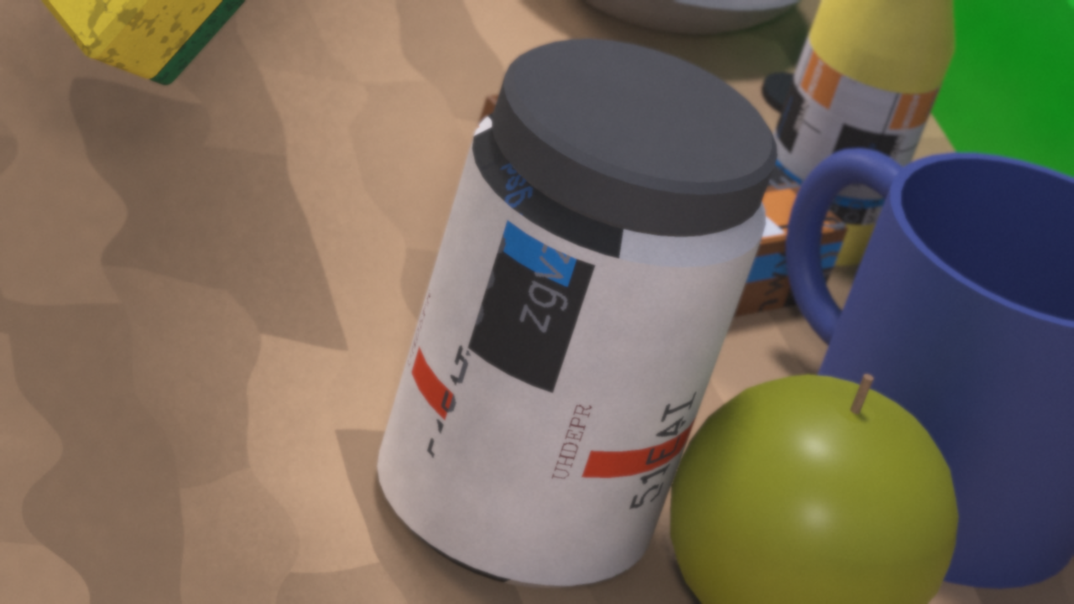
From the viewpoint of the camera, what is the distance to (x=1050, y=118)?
0.926m

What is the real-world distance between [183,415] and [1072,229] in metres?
0.248

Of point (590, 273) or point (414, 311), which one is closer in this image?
point (590, 273)

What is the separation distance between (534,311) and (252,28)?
0.279m

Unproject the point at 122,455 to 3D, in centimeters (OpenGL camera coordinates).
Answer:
(-10.2, -3.8, -72.3)

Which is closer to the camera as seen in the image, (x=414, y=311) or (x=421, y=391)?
(x=421, y=391)

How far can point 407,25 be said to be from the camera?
0.954m

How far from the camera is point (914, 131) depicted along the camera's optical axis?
2.884 feet

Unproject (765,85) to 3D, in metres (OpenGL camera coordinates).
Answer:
(0.077, 0.073, -0.980)

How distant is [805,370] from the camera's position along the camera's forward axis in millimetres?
842

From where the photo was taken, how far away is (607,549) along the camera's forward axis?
28.19 inches

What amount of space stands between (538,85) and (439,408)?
8.3 cm

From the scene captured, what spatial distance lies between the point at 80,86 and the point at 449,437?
0.221m

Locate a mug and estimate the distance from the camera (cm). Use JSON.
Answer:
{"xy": [962, 337], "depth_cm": 73.8}

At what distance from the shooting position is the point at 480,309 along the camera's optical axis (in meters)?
0.685

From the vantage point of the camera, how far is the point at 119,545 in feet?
2.275

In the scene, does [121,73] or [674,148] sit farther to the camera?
[121,73]

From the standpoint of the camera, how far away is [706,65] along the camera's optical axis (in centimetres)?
98.8
